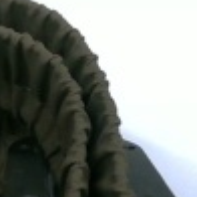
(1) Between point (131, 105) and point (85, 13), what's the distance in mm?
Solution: about 47 mm
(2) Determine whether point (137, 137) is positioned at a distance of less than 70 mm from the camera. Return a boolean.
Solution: false
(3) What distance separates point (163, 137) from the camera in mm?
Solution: about 170 mm
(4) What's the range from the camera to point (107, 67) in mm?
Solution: about 181 mm
